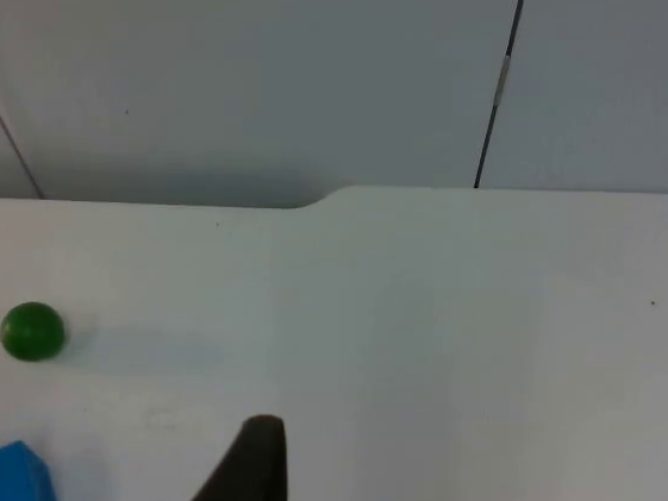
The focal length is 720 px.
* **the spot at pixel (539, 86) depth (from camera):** 542 millimetres
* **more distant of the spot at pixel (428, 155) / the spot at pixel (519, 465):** The spot at pixel (428, 155)
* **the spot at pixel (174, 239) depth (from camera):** 615 millimetres
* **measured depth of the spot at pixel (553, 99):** 553 millimetres
